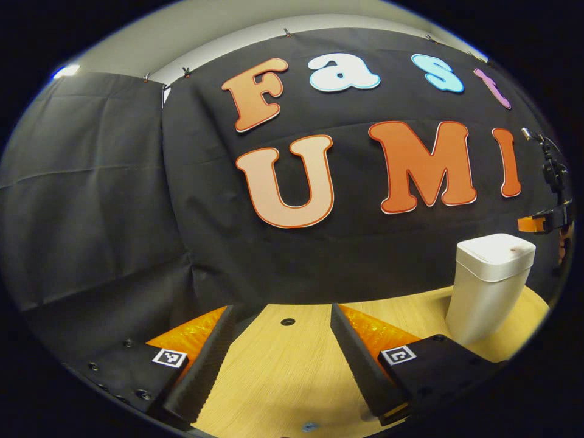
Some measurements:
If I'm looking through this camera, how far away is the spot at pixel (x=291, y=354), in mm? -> ~415mm
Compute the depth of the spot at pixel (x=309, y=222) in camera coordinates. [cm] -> ~60.2cm
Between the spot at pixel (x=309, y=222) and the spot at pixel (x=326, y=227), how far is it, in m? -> ~0.060m
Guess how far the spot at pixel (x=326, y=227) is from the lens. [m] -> ~0.605m
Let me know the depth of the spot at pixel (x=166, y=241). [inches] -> ~22.7in
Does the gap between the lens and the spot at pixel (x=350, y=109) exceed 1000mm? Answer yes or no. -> No
